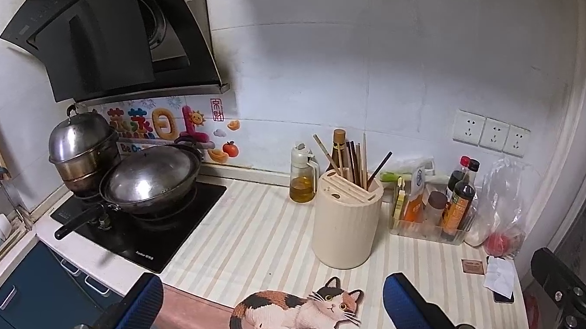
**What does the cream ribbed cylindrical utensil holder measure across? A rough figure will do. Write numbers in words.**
Fifteen centimetres

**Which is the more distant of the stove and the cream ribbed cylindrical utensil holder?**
The stove

